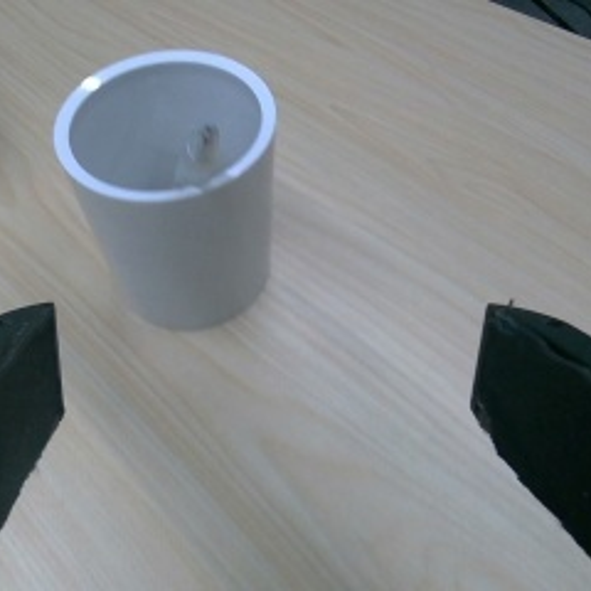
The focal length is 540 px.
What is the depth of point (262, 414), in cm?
23.8
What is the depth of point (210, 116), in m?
0.243
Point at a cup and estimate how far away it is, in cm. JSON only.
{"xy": [176, 203], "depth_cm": 18.5}
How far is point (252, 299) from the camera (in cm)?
26.4
